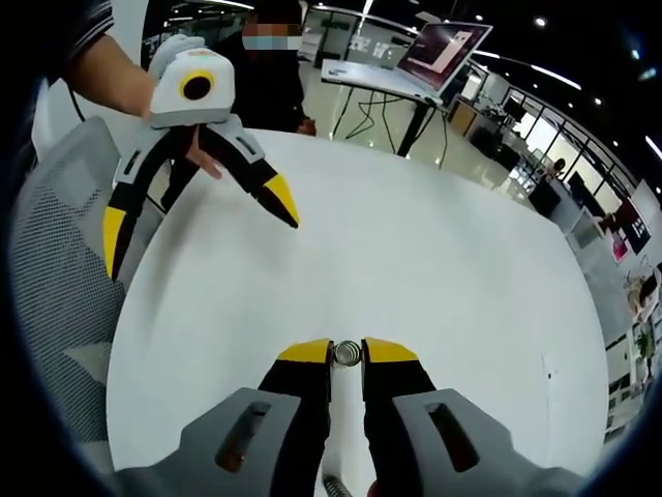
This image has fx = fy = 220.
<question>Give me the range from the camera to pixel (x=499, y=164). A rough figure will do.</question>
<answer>3.81 m</answer>
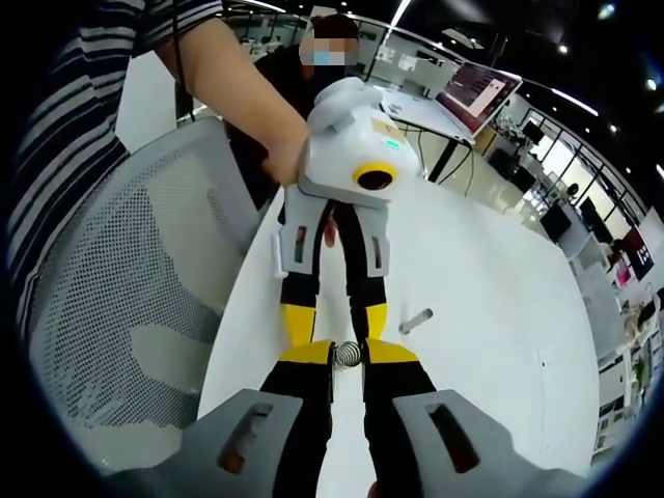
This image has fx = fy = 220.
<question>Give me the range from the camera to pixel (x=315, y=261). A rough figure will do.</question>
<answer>0.16 m</answer>
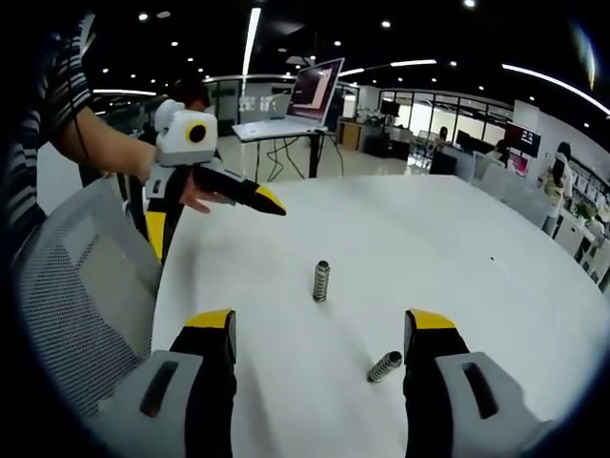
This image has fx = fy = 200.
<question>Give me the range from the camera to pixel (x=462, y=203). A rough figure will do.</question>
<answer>0.56 m</answer>
